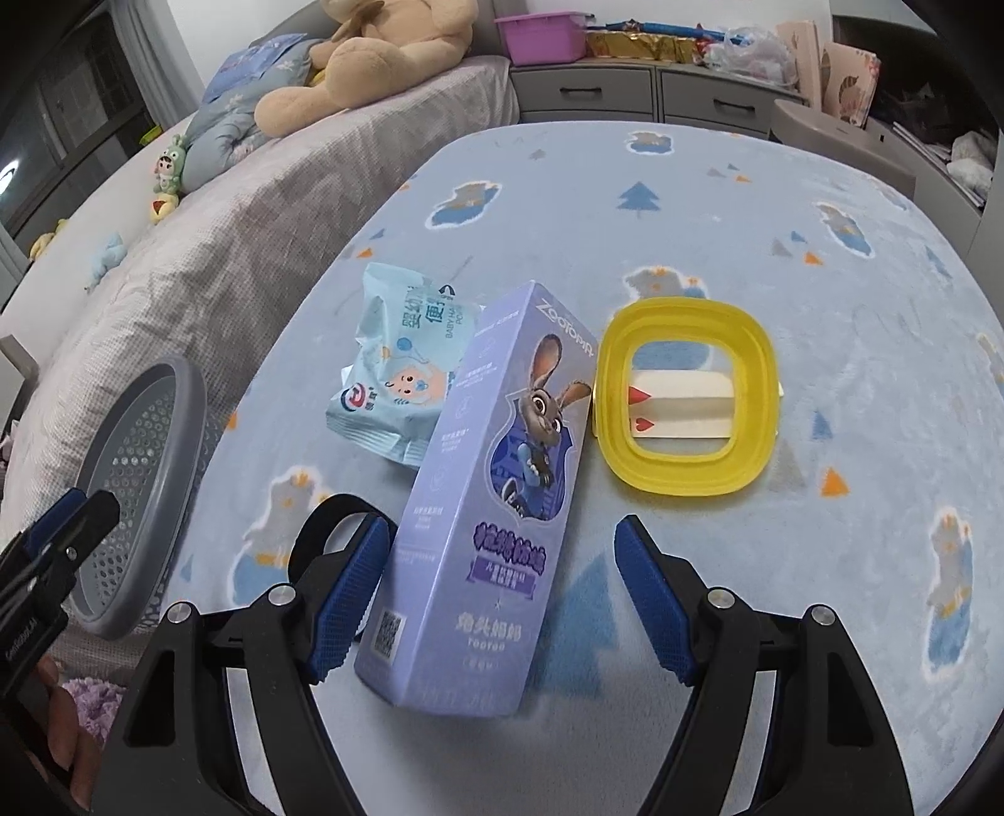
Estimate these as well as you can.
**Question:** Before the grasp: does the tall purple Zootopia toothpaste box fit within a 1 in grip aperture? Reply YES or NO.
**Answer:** NO

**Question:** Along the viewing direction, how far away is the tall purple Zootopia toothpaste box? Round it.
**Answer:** 3 in

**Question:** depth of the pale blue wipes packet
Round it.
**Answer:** 6 in

